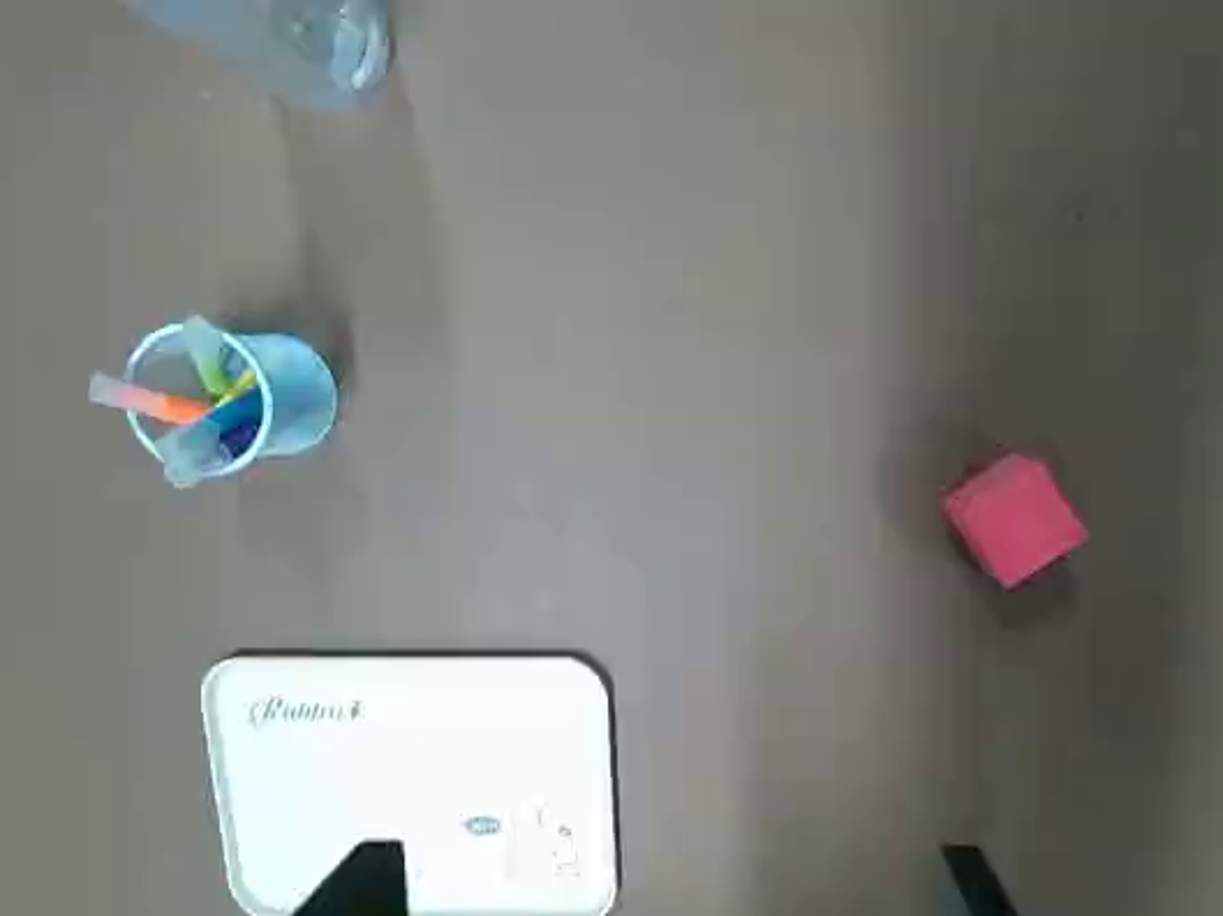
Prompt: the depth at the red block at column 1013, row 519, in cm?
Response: Estimated at 56.0cm.

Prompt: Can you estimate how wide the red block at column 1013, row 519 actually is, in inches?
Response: I'd say 2.5in.

